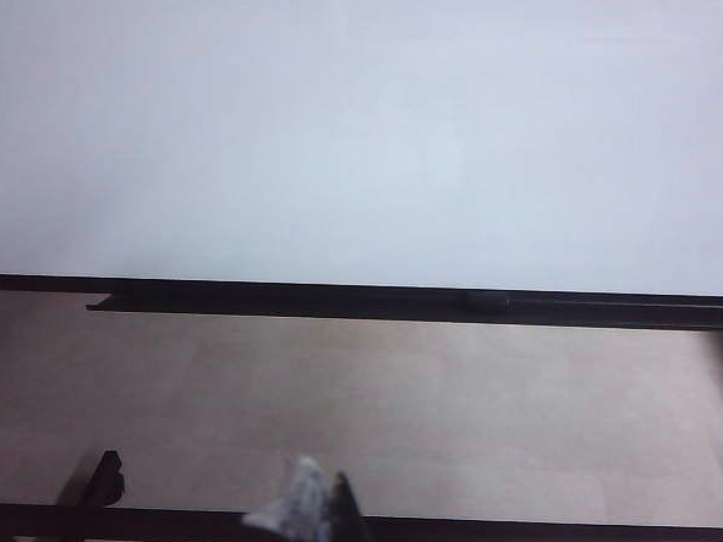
Judging from the image, how far is the black crossbar near 527,536 from the surface at 405,110? Round it.
Answer:
53 cm
Would the black crossbar near 527,536 be farther from the viewpoint than the surface at 54,389?
Answer:
no
closer to camera: the surface at 553,289 or the surface at 75,524?
Answer:
the surface at 553,289
Compare the depth of the surface at 405,110 and the surface at 514,401. Which is farther?
Answer:
the surface at 514,401
So how far away from us is the surface at 374,113 in this picture? Round it.
Answer:
37 cm
How far away from the viewer does the surface at 560,262 sit? Round it.
Answer:
43 cm
